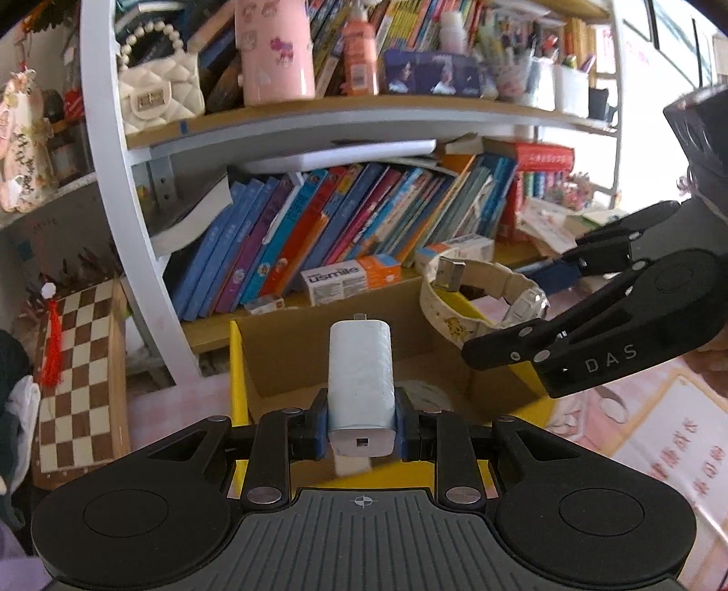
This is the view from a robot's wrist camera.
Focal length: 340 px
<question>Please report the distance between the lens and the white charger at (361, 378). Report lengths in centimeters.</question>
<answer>Its depth is about 12.6 cm.</answer>
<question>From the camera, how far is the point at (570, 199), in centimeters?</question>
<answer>Depth: 62.1 cm.</answer>
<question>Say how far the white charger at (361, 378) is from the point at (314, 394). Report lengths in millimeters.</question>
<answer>Best guess: 295 mm.</answer>
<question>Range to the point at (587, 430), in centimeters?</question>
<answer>Roughly 31.0 cm from the viewpoint.</answer>
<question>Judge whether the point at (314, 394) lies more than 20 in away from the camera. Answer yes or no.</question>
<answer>No</answer>
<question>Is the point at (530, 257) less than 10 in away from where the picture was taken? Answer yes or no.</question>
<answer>No</answer>
